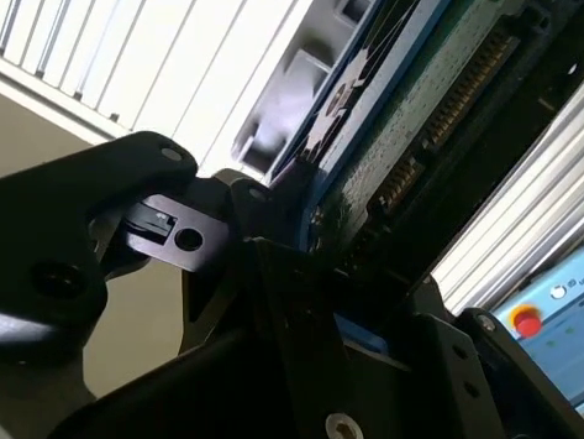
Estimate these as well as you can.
Does point <519, 315> sit beyond the 30 cm mark from the camera? True or false?
True
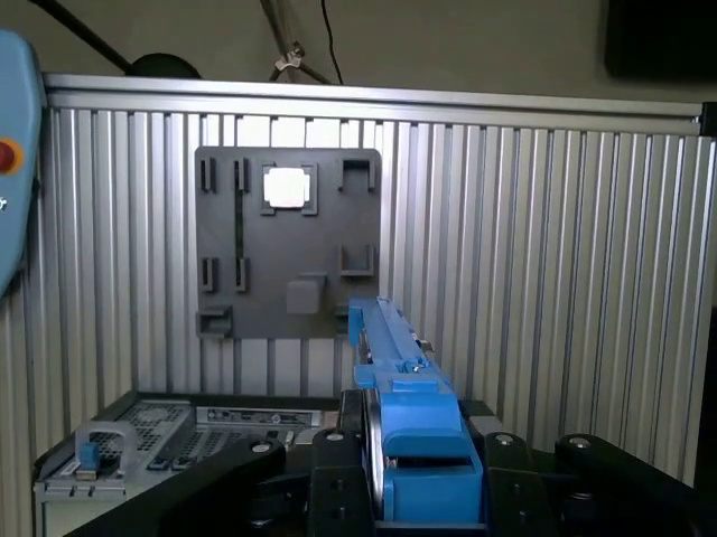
Does point <327, 363> sit beyond the 73 cm mark from the camera? True or false?
False
